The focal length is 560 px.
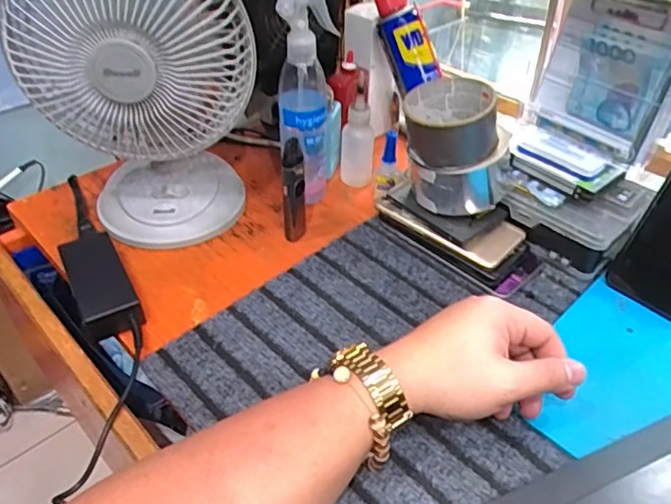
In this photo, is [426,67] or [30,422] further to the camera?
[30,422]

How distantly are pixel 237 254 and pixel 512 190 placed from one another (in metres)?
0.285

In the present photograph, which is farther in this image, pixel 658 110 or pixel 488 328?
pixel 658 110

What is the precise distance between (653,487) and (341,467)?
21.9 cm

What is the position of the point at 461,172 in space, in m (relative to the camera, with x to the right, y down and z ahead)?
(0.115, -0.072, 0.511)

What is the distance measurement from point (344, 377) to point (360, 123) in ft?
1.112

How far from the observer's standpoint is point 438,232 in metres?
0.551

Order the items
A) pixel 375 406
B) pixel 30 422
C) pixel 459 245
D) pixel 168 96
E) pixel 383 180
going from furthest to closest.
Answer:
1. pixel 30 422
2. pixel 383 180
3. pixel 459 245
4. pixel 168 96
5. pixel 375 406

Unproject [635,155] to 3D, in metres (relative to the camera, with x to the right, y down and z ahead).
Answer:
(0.274, -0.088, 0.513)

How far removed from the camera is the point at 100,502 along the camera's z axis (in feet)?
1.010

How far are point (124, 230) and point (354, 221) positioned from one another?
242mm

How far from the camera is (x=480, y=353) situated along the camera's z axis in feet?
1.217

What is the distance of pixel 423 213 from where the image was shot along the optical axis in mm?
563

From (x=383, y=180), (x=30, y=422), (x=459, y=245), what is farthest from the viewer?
(x=30, y=422)

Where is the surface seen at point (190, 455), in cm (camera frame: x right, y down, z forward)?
(-8.6, 12.1, 33.3)

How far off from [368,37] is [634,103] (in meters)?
0.305

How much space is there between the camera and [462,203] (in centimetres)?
54.6

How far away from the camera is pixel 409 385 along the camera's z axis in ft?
1.222

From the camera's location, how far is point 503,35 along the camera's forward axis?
995 mm

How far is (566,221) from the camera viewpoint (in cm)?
53.4

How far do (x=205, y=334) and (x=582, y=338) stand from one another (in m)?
0.326

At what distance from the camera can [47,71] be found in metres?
0.545

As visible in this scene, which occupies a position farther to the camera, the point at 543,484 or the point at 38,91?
the point at 38,91
